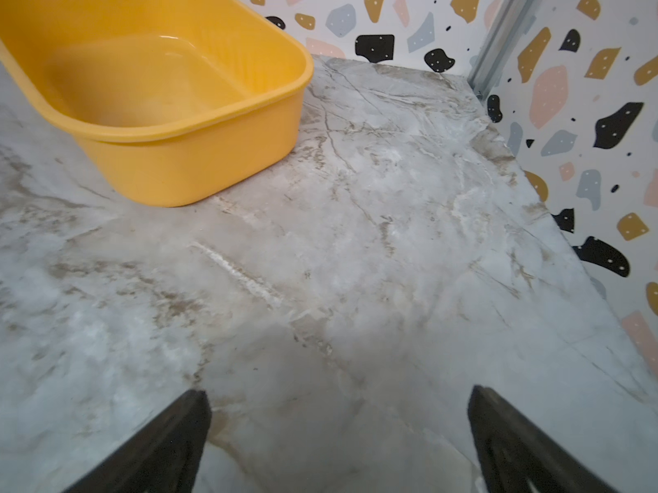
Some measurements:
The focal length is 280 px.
The sideways and vertical offset from the gripper's axis to the tub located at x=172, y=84 is 6.5 inches to the left and 3.9 inches up.
Along where the gripper points, the separation between its tips and the tub is 9.4 inches.
